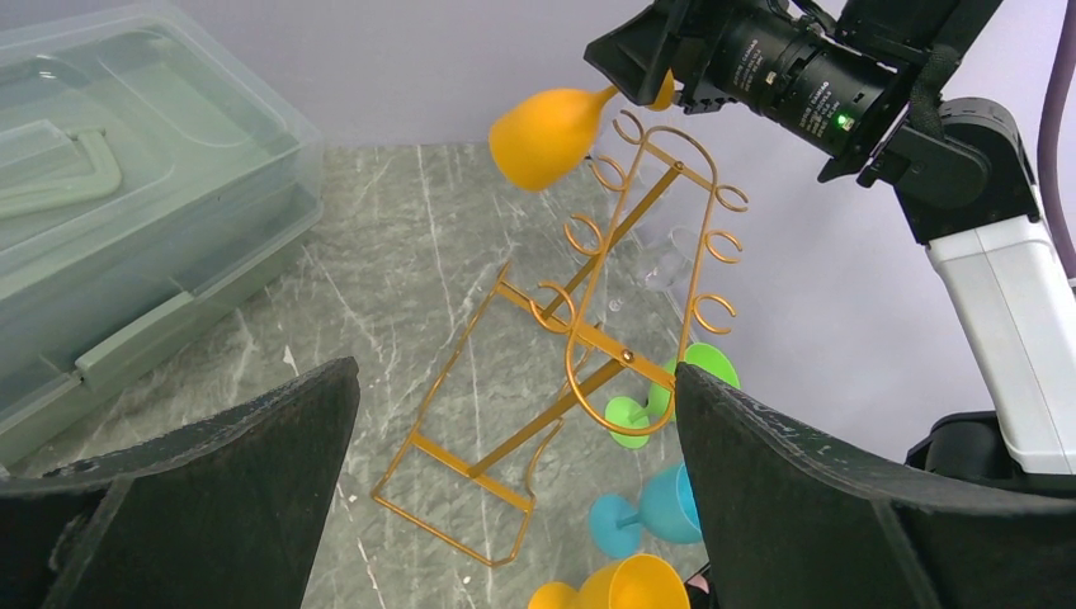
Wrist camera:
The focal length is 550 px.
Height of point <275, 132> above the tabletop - 8.1 inches
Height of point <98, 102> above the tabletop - 8.2 inches
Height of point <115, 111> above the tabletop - 8.2 inches
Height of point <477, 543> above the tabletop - 0.0 inches
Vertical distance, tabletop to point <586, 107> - 12.8 inches
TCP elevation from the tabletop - 18.0 inches
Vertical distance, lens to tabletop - 22.8 inches
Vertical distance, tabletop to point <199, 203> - 7.9 inches
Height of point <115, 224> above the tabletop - 8.2 inches
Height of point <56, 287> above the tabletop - 7.7 inches
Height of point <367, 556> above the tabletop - 0.0 inches
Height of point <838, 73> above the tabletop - 19.3 inches
